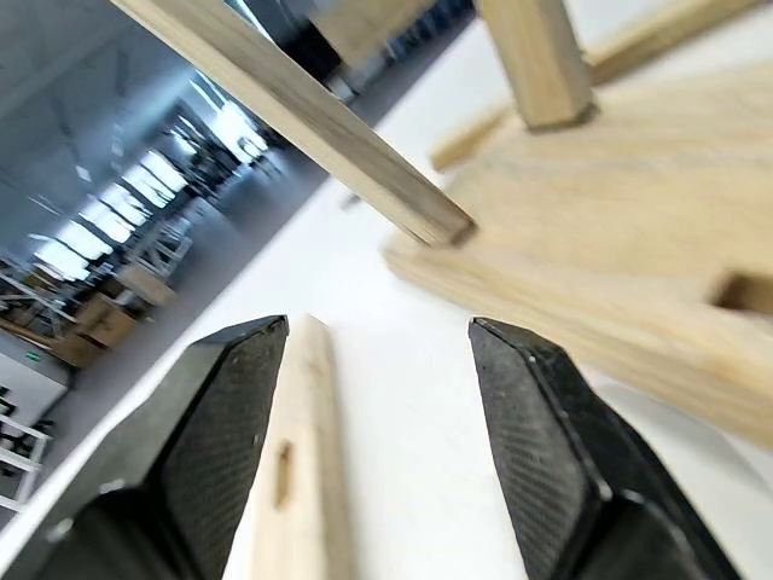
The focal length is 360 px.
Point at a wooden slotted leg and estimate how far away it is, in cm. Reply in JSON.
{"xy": [205, 30], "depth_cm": 13.7}
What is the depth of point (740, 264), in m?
0.10
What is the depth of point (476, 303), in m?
0.17
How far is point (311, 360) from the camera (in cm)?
20.3
